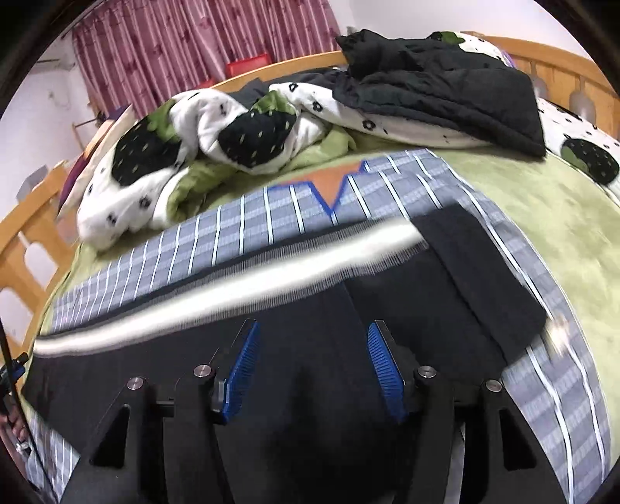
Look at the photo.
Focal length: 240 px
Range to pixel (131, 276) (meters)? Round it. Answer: about 0.34 meters
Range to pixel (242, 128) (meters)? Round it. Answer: about 0.36 meters
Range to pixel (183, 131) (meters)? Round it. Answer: about 0.35 meters
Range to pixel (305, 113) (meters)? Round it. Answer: about 0.43 meters
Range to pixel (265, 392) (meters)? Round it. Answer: about 0.16 meters
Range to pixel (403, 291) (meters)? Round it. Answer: about 0.18 meters
